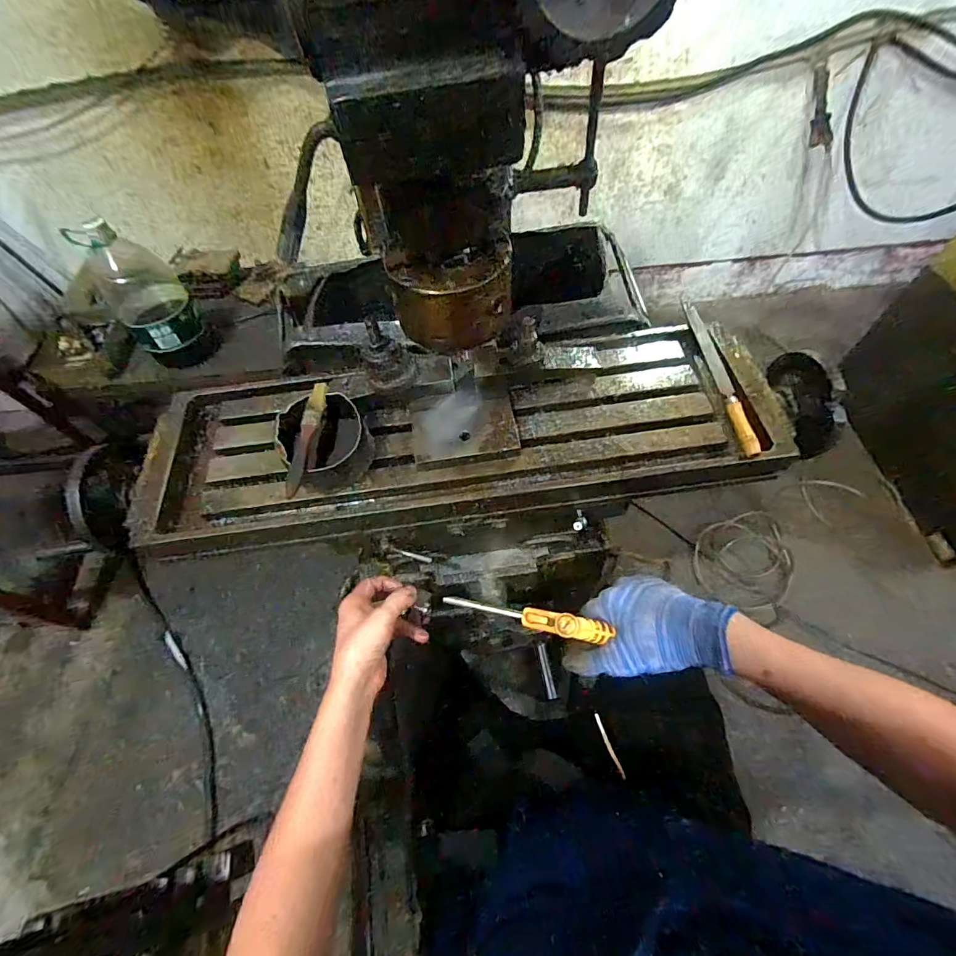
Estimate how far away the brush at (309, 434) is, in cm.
51.3
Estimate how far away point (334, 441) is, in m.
0.51
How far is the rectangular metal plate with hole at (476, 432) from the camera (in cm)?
56.1
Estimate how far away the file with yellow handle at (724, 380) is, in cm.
59.0
